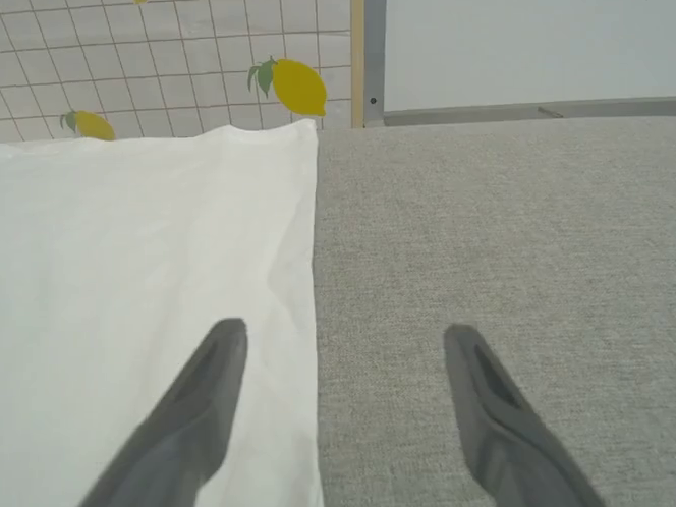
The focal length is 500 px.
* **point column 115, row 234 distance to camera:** 23 centimeters
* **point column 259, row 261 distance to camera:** 21 centimeters
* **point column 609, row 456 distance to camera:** 14 centimeters
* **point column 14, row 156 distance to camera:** 31 centimeters
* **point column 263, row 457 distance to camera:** 14 centimeters
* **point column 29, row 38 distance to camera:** 73 centimeters
